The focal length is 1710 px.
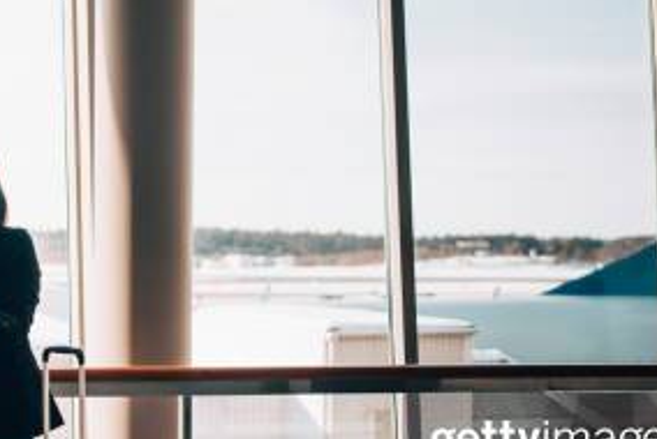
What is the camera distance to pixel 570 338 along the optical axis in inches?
263

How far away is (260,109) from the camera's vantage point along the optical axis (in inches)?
250

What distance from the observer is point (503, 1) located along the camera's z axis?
6.67 m

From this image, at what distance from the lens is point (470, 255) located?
6.51 metres

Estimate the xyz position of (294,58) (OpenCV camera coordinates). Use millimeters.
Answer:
(-125, -595, 6361)

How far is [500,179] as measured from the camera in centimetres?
660

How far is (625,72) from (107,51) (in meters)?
2.40

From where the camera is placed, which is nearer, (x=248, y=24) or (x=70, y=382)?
(x=70, y=382)

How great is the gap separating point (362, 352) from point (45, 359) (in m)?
2.09

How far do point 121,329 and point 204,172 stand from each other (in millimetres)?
1158

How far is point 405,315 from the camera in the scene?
249 inches

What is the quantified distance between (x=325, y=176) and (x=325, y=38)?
1.70 feet

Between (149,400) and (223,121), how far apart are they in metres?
1.49

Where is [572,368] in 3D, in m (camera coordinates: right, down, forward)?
(0.75, 0.46, 5.28)

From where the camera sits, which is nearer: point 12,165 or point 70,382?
point 70,382

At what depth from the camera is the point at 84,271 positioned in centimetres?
590

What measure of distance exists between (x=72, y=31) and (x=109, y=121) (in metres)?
0.80

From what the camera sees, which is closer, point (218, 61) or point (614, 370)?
point (614, 370)

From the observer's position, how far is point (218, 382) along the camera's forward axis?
4920 mm

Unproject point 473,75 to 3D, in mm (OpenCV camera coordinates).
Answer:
(554, -553, 6603)

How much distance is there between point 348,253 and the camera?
635 centimetres
